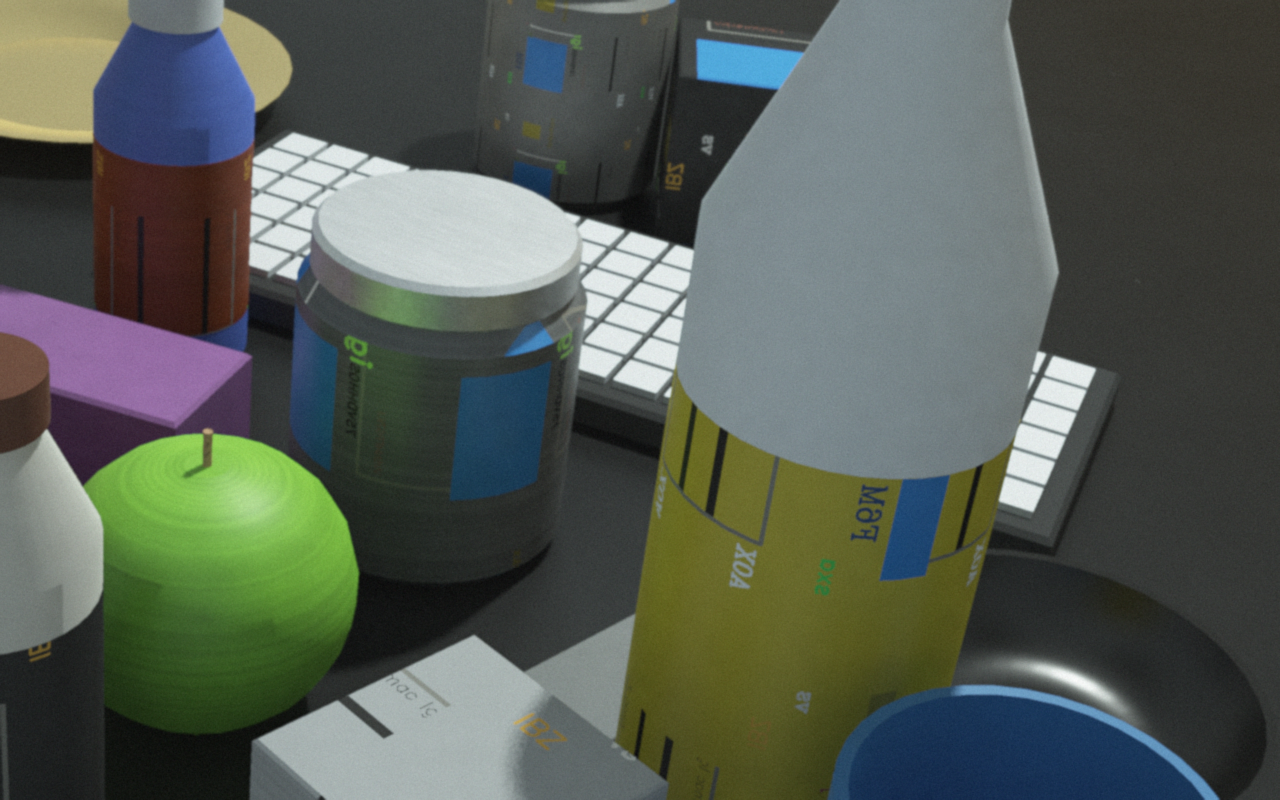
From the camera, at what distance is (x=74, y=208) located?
2.611ft

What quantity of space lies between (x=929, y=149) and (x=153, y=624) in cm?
23.1

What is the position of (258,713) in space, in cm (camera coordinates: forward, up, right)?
(52.4, -8.1, -9.8)

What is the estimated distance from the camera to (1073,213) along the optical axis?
0.918 metres

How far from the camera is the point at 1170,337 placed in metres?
0.823

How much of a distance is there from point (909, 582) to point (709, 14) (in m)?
0.696

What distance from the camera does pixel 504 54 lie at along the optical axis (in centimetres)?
82.6

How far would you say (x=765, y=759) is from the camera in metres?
0.452

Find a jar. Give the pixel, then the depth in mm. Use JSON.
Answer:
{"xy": [438, 371], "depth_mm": 568}

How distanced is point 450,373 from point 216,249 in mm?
149

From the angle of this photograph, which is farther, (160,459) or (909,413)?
(160,459)

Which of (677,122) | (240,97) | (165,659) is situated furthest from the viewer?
(677,122)

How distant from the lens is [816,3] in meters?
1.120

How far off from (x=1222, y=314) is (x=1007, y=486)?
221 mm

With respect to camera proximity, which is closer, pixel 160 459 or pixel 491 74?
pixel 160 459

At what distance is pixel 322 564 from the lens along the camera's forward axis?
1.708ft

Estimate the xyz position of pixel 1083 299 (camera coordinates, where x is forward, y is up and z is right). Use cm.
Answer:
(84.3, 4.2, 18.4)

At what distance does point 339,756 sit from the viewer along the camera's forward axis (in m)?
0.412
